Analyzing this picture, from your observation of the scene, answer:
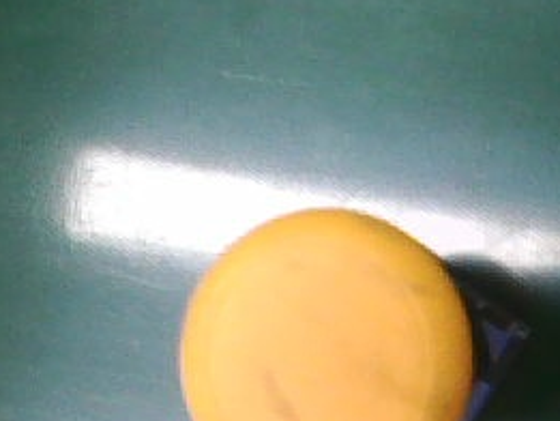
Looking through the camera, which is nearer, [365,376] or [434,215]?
[365,376]

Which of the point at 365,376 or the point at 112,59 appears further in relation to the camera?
the point at 112,59

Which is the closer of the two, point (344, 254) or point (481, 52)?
point (344, 254)

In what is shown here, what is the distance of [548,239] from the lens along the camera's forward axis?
0.649ft

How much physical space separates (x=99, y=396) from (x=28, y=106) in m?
0.063

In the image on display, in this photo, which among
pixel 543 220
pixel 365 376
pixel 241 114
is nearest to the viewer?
pixel 365 376

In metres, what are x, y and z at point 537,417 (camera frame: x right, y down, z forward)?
(0.049, 0.040, 0.196)

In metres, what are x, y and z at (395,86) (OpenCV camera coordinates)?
(0.023, -0.024, 0.209)

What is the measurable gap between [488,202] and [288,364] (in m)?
0.087

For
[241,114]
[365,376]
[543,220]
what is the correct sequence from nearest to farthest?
[365,376], [543,220], [241,114]

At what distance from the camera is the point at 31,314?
0.229m

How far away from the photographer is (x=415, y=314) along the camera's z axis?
124 millimetres

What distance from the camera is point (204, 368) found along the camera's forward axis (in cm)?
13.2

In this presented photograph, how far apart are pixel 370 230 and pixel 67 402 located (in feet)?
0.383

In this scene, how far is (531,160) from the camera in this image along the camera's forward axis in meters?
0.200

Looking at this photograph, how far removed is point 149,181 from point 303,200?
33 millimetres

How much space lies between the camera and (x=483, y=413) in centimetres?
19.9

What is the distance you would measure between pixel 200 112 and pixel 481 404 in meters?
0.083

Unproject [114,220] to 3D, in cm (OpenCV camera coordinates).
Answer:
(-3.4, 0.2, 22.6)

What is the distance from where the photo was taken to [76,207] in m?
0.228

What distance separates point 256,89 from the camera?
218mm

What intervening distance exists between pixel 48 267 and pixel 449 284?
12.2 centimetres

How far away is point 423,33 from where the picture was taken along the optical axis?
208 mm
